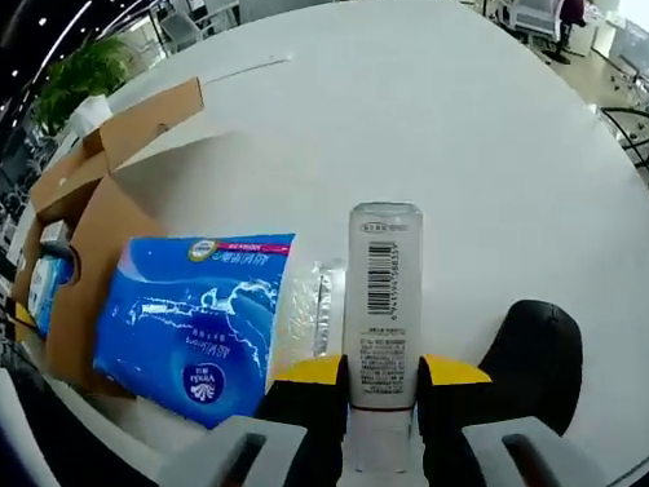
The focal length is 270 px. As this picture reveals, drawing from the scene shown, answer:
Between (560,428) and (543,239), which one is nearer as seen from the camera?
(560,428)

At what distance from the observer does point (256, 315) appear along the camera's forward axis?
0.10m

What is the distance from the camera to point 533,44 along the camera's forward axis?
160.7 cm

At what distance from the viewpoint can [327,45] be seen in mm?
393

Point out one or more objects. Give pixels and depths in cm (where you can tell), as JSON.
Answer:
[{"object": "blue wipes pack", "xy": [190, 324], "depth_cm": 10.5}, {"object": "box", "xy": [96, 224]}, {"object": "tube", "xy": [383, 295], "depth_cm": 8.8}]

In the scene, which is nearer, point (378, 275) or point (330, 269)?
point (378, 275)

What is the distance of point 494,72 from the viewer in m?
0.26

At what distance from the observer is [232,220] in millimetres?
220

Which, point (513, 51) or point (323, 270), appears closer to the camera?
point (323, 270)

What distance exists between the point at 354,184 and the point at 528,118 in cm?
20.8

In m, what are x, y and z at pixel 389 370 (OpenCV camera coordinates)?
(0.022, 0.046, 0.090)

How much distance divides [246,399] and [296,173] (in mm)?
183

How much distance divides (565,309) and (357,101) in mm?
276

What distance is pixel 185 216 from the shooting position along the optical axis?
9.40 inches

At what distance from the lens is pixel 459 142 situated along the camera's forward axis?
0.21 m

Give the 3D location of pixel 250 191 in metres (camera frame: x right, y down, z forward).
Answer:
(-0.066, -0.044, 0.231)

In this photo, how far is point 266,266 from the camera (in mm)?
116

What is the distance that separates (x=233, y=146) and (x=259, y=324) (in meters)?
0.23
